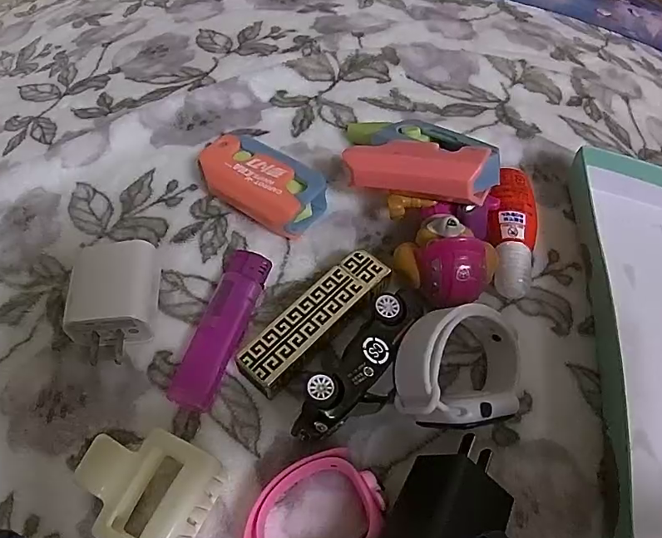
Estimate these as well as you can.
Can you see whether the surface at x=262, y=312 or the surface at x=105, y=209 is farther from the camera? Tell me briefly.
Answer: That's the surface at x=105, y=209.
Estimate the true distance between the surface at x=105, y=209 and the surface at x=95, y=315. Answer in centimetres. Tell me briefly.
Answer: Roughly 9.2 cm.
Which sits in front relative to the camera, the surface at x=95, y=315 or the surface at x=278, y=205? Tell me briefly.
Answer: That's the surface at x=95, y=315.
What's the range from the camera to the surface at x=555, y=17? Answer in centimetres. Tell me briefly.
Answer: The camera is 42.9 cm from the surface at x=555, y=17.
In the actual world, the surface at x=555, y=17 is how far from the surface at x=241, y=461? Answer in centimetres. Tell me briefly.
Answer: Roughly 48.7 cm in a straight line.
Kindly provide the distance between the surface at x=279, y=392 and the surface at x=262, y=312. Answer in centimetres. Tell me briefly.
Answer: 4.1 cm or so.
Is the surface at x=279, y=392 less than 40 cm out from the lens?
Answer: yes
